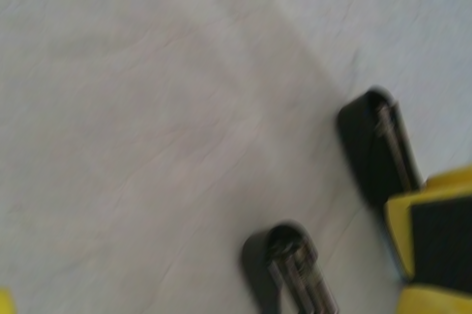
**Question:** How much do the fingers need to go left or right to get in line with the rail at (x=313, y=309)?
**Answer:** That's 1.9 in right.

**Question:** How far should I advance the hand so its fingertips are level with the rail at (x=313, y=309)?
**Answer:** 2.1 in forward.

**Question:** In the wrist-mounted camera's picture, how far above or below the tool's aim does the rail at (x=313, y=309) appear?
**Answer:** Target offset 2.2 in down.

